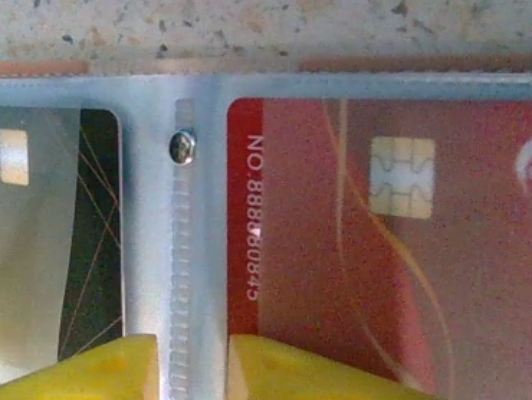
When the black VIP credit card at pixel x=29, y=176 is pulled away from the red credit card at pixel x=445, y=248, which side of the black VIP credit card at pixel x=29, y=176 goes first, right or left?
left

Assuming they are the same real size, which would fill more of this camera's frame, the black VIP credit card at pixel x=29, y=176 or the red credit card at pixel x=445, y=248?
the red credit card

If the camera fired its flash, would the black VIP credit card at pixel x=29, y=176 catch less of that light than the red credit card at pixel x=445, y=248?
yes

